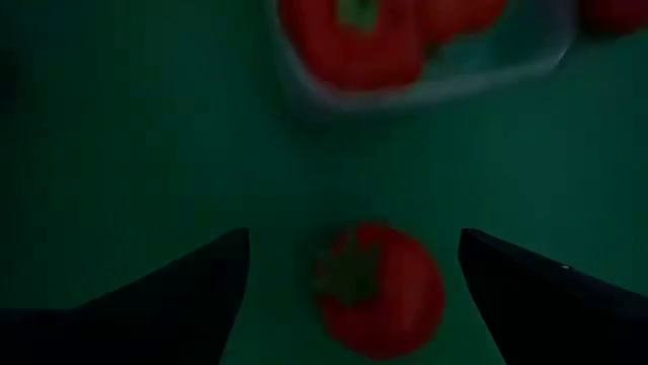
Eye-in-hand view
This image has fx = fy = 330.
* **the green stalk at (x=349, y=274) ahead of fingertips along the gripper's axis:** 0.036 metres
